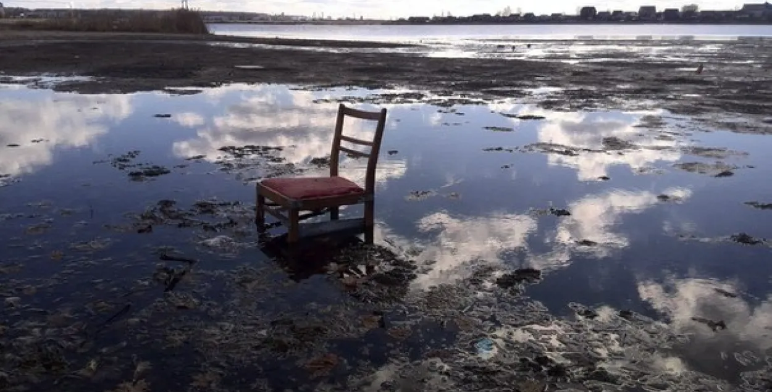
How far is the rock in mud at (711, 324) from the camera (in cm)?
519.9
